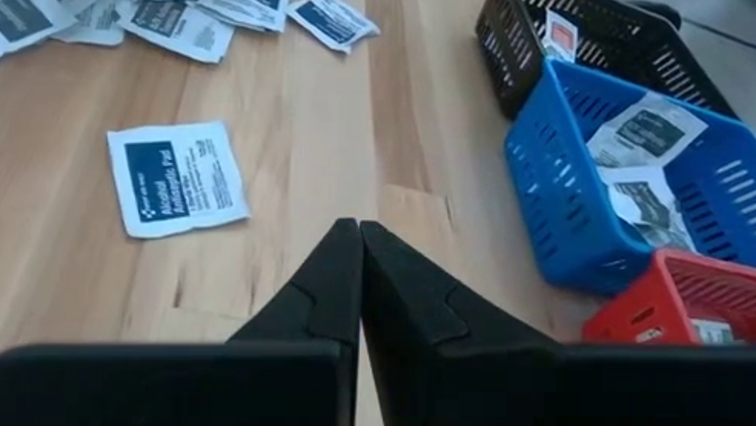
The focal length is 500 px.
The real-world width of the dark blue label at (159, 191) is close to 1.8 centimeters.
